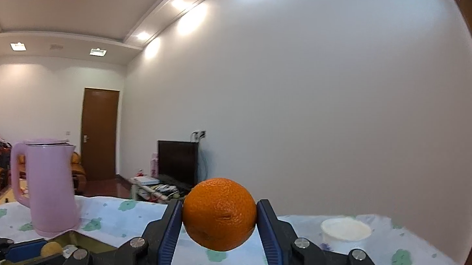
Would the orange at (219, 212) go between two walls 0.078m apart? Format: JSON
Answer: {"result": true}
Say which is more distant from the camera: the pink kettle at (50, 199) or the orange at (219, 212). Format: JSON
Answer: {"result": "pink kettle"}
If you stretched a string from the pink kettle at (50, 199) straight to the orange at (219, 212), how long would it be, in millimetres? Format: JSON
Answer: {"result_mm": 443}
